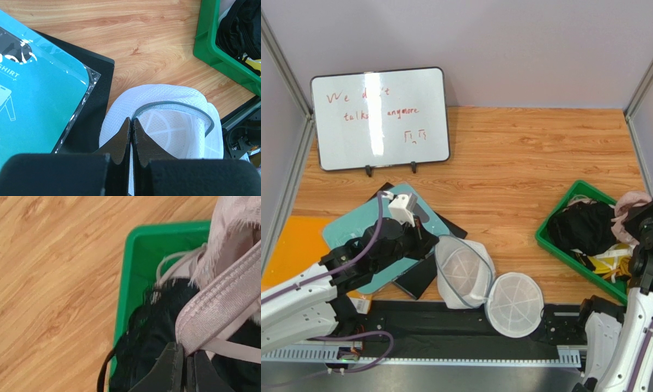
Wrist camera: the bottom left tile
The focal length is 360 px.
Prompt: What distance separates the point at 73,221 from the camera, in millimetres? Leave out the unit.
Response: 531

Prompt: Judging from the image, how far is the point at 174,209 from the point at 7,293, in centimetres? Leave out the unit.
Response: 28.6

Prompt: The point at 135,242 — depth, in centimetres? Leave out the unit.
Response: 39.0

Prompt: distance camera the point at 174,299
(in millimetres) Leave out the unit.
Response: 284

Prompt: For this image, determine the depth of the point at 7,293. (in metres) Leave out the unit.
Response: 0.573

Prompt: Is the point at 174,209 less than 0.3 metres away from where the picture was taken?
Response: nope

